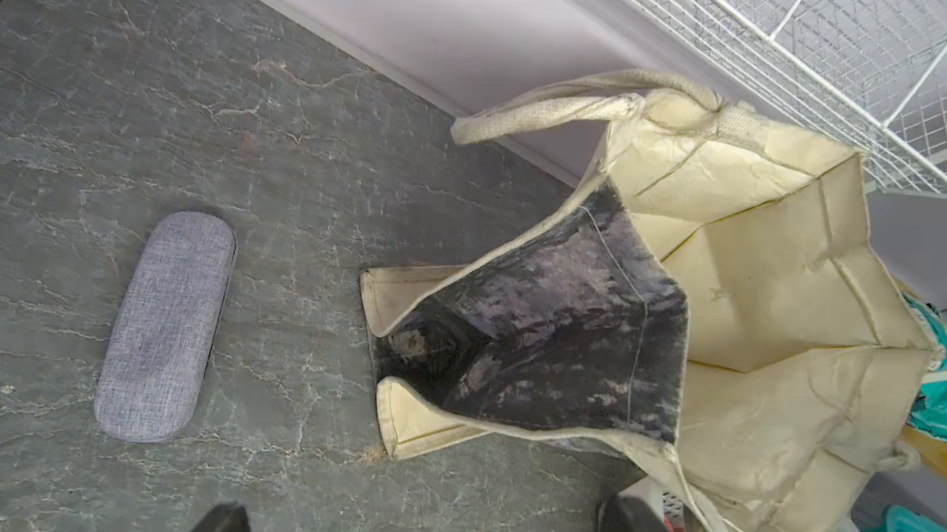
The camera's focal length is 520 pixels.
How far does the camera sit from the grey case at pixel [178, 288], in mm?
378mm, roughly.

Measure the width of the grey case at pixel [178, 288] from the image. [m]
I'd put it at 0.064m.

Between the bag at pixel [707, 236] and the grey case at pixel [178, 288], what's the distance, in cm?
About 44.6cm.

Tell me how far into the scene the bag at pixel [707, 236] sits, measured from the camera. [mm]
It's 474mm away.

